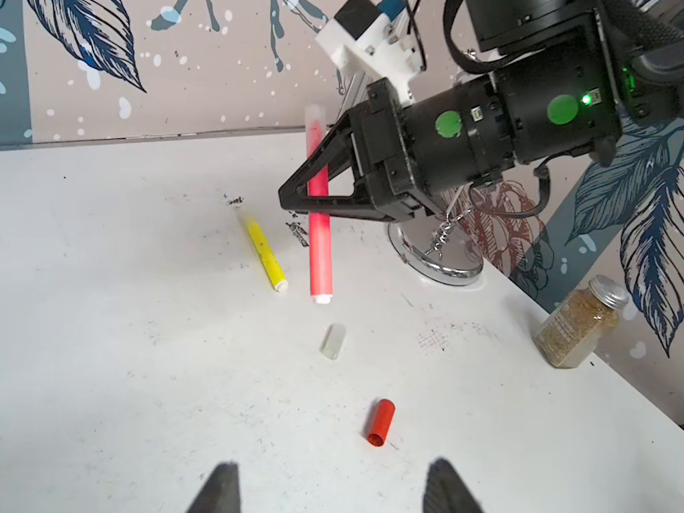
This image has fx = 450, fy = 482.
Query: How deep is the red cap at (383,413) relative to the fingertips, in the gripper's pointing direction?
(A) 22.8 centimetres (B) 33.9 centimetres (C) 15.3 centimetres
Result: (A)
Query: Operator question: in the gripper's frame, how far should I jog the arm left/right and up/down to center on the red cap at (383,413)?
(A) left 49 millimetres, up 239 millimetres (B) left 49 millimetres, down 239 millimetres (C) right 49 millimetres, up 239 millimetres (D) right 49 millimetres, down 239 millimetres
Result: (D)
